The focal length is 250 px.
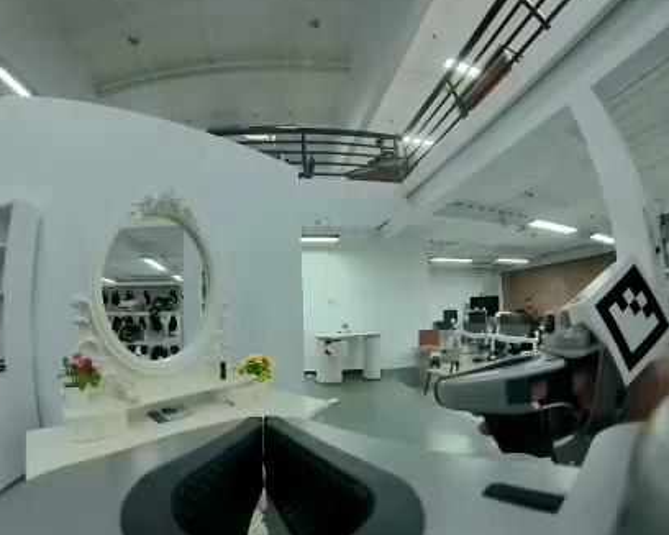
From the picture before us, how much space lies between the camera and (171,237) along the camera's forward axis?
86.5 cm

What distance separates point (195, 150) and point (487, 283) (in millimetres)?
6573

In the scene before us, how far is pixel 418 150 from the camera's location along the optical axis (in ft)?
11.70

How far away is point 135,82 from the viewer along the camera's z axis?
3251 millimetres

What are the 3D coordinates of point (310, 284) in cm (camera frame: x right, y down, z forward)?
(-39.6, 29.0, 422.1)

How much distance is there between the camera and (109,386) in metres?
0.51

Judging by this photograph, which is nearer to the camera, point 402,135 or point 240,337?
point 240,337

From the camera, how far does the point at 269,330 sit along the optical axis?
1.26 m

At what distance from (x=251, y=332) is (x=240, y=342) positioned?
8.1 cm

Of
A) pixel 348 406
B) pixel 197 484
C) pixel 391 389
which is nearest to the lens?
pixel 197 484

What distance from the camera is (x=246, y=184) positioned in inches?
54.16

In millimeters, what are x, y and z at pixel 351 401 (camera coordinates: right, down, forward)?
(298, 1749, 3062)

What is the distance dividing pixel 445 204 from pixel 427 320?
2458mm

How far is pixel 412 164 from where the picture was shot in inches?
147.52

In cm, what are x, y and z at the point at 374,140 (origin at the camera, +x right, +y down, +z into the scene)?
(69.4, -199.7, 388.8)

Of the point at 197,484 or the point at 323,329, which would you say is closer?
the point at 197,484

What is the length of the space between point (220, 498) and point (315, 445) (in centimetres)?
3.8

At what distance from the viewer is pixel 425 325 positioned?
4.94 metres

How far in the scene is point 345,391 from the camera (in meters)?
3.43

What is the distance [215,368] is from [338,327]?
11.205ft

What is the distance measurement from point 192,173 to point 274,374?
49.70 inches

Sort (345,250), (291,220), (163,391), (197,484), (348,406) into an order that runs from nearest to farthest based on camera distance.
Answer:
(197,484)
(163,391)
(291,220)
(348,406)
(345,250)

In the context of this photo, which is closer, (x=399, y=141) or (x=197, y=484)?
(x=197, y=484)
